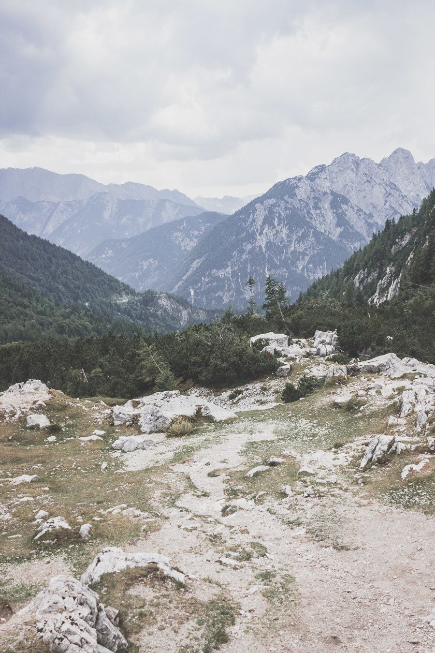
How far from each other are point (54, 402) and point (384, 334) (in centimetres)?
3893

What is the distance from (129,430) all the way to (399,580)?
22.8m

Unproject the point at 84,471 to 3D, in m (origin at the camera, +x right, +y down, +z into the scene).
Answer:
(-7.59, 8.28, 19.77)

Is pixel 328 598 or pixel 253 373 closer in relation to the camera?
pixel 328 598

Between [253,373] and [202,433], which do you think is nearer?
[202,433]

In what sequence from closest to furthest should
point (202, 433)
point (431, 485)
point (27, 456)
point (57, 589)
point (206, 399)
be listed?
point (57, 589)
point (431, 485)
point (27, 456)
point (202, 433)
point (206, 399)

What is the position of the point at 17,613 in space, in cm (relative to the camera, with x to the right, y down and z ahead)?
(-424, 606, 732)

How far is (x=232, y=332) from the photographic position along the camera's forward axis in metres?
50.0

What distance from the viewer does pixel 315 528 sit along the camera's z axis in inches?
467

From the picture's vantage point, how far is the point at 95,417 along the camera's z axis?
29.9 meters

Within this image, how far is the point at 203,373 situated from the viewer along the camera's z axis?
132 feet

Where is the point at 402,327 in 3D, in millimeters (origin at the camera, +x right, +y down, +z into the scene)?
(28729, 187, 53562)

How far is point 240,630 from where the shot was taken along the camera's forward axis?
7484 millimetres

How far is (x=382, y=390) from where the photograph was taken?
26297 mm

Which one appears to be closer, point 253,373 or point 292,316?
point 253,373

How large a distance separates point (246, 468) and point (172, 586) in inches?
397

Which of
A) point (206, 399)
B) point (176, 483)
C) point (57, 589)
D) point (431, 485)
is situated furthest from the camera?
point (206, 399)

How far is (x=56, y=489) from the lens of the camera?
1662cm

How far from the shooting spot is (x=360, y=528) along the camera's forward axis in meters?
11.4

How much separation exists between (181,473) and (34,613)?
11949mm

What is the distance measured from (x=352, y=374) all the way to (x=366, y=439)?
49.4 feet

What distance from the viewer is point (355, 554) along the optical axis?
10234 mm

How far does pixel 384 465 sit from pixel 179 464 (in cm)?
1075
